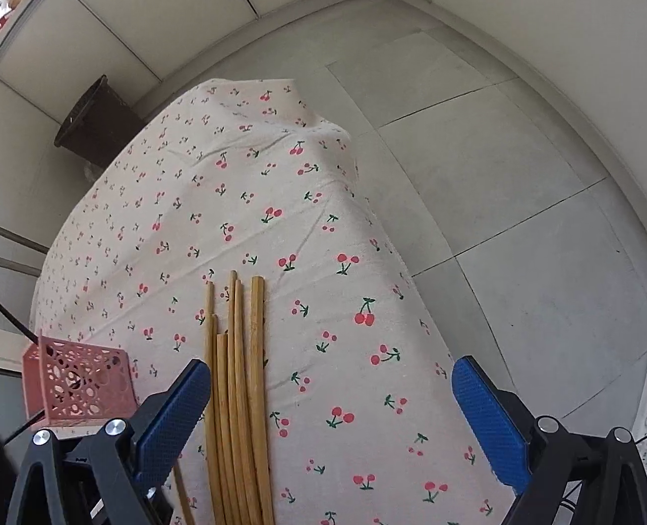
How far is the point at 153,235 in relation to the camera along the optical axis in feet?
0.862

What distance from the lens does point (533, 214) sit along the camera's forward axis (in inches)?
15.69

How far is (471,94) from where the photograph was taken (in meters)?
0.506

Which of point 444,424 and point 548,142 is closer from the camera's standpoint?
point 444,424

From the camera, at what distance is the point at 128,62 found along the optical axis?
699 mm

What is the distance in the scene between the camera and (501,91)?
0.487 m

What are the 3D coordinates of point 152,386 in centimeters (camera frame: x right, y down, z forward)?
(-15.0, 10.5, 22.1)

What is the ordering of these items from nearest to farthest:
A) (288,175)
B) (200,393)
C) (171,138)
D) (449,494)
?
(200,393)
(449,494)
(288,175)
(171,138)

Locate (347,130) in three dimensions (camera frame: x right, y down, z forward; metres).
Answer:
(0.047, -0.266, 0.571)

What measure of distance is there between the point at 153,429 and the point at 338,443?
0.415ft

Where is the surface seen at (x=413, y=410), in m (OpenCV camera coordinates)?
(0.051, 0.083, 0.152)

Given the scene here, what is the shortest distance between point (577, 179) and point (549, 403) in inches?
14.89

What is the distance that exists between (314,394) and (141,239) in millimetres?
227

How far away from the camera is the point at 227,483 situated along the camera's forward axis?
0.555 feet

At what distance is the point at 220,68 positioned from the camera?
0.872 meters

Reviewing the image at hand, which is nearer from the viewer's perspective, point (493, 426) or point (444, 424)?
point (493, 426)

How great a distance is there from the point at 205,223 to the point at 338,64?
0.641 metres

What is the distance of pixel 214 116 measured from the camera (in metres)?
0.289

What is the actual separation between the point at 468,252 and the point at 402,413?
0.333m

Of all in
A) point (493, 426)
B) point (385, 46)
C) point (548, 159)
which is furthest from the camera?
point (385, 46)

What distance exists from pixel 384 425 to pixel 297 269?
11.5 cm

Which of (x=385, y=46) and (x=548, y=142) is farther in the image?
(x=385, y=46)

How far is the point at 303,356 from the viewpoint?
0.186 m
